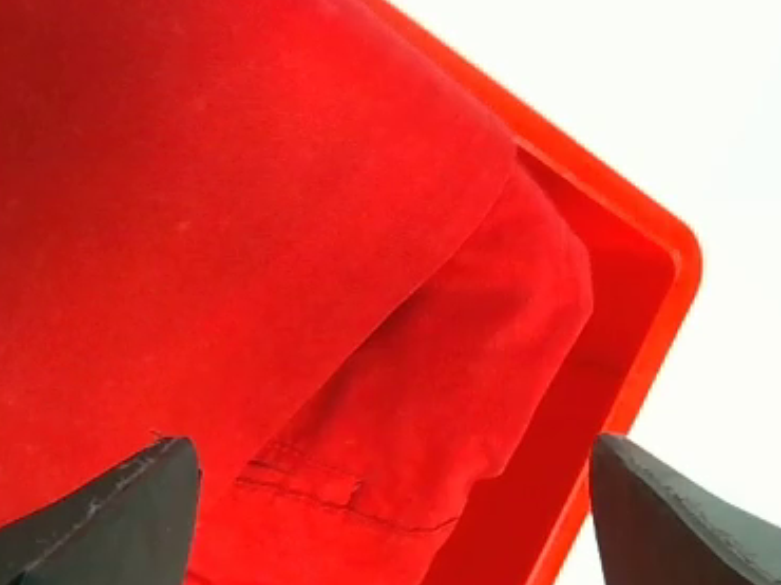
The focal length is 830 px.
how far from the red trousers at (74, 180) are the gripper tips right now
0.099 m
